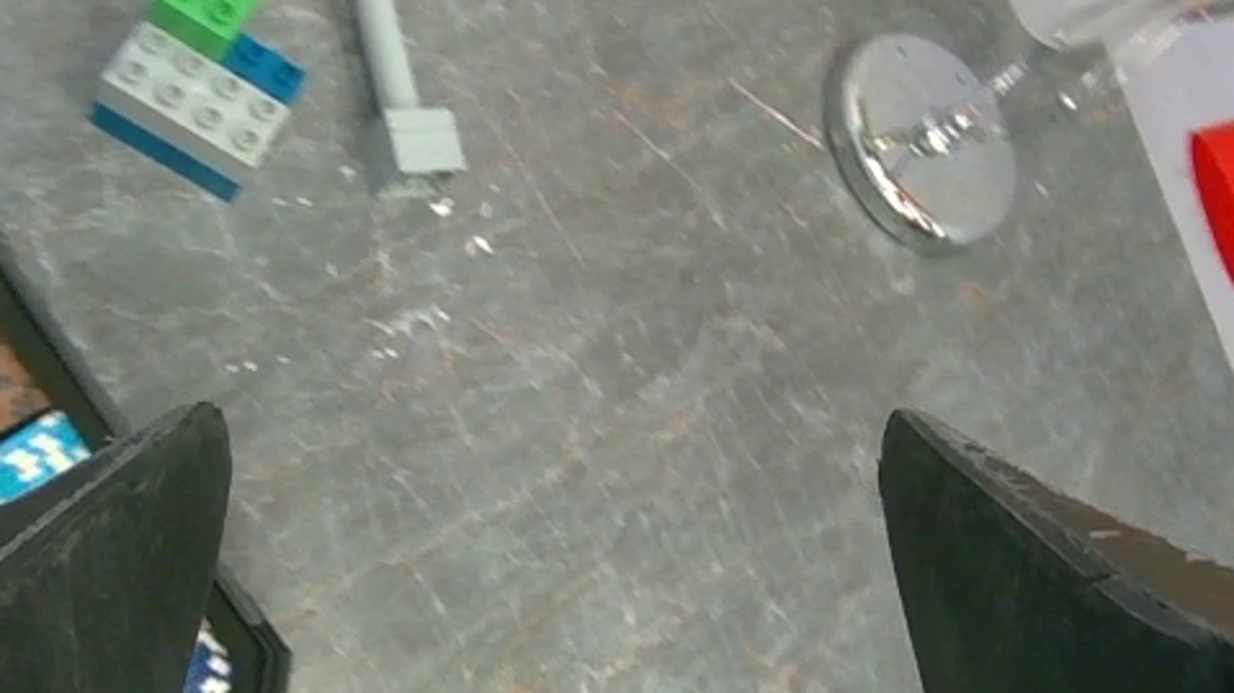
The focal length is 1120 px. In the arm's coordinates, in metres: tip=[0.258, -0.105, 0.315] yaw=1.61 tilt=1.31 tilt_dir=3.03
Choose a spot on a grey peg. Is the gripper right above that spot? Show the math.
Grey peg: pixel (413, 130)
Spot straight below the gripper: (162, 634)
Error right in the image ≈ 0.073 m
Error up in the image ≈ 0.209 m
Image right, in the arm's axes = (cos(yaw), sin(yaw)) = (cos(1.61), sin(1.61)) = (-0.039, 0.999)
Image up, in the arm's axes = (-sin(yaw), cos(yaw)) = (-0.999, -0.039)
Move = error right × image right + error up × image up = 0.073 × (-0.039, 0.999) + 0.209 × (-0.999, -0.039) = (-0.212, 0.065) m
New position = tip + move = (0.258, -0.105) + (-0.212, 0.065) = (0.046, -0.040) m
Length of the move = √((-0.212)² + 0.065²) = 0.222 m
Lined up (within 0.02 m)? 0.222 ≥ 0.02, so no
